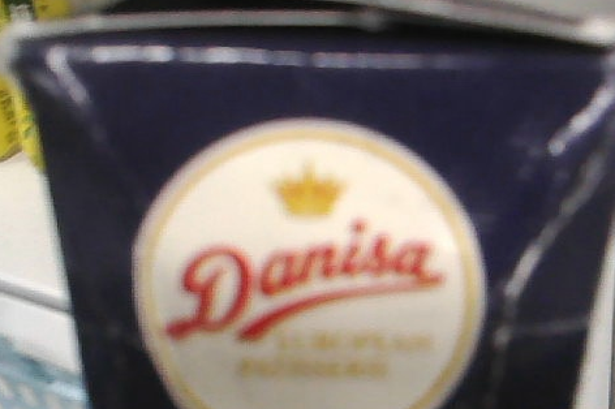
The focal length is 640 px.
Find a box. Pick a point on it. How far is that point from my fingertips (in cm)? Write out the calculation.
Where the fingertips would meet: pixel (305, 355), depth ≈ 12.0 cm
Box: pixel (335, 181), depth ≈ 5.9 cm
Ahead = object depth - fingertip depth = 5.9 - 12.0 = -6.1 cm
Right of the fingertips ≈ 0.3 cm
Down from the fingertips ≈ -3.1 cm
Total distance = √(ahead² + right² + down²) = √((-6.1)² + 0.3² + (-3.1)²) = 6.8 cm
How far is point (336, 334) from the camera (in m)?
0.060
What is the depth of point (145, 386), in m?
0.063
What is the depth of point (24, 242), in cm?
36.3
